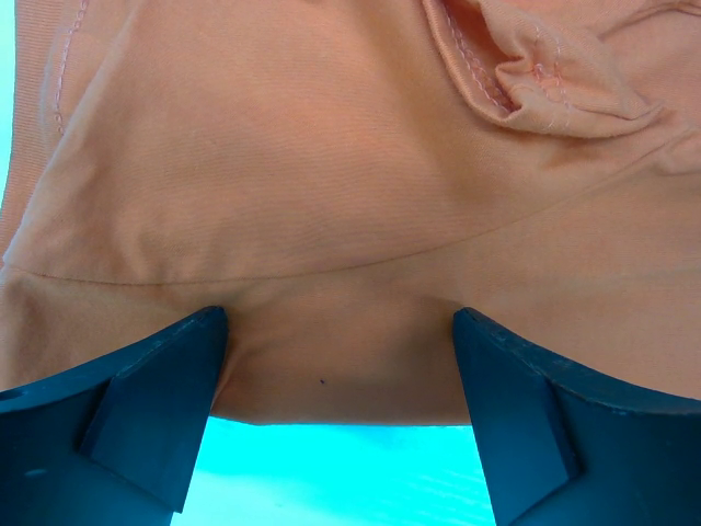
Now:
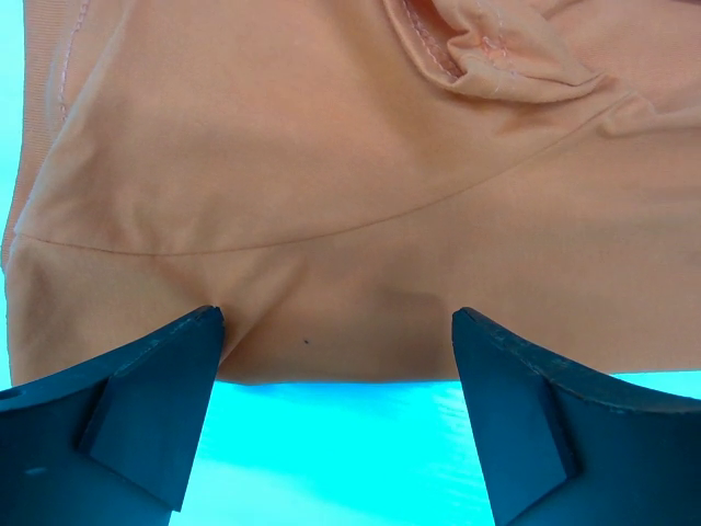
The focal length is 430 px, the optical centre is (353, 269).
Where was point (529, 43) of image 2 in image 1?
[587, 73]
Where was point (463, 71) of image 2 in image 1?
[515, 103]
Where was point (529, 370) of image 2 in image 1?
on the gripper
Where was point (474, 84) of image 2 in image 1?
[527, 120]
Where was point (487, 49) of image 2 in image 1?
[540, 77]
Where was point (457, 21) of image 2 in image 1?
[511, 47]
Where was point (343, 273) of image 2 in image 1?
[365, 310]
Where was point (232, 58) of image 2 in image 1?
[250, 70]
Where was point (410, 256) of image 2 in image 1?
[438, 294]
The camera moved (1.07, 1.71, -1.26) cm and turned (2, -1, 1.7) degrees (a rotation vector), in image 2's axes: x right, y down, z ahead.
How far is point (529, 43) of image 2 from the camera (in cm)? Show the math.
In image 1: (587, 73)
Lens distortion: small
Without the rotation = (587, 73) rotated by (-2, 1, -1.7) degrees = (587, 82)
Shift in x = 587 - 529 = 58 px
Pixels from centre = 587 - 353 = 234 px
Depth = (focal length * move right - pixels from centre * move ahead) / shift = (430 * 1.07 - 234 * (-1.26)) / 58 = (460.1 - (-294.84)) / 58 = 754.94 / 58 = 13.0 cm
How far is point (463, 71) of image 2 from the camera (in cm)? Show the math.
In image 1: (515, 103)
Lens distortion: small
Without the rotation = (515, 103) rotated by (-2, 1, -1.7) degrees = (517, 114)
Shift in x = 517 - 463 = 54 px
Pixels from centre = 517 - 353 = 164 px
Depth = (focal length * move right - pixels from centre * move ahead) / shift = (430 * 1.07 - 164 * (-1.26)) / 54 = (460.1 - (-206.64)) / 54 = 666.74 / 54 = 12.3 cm
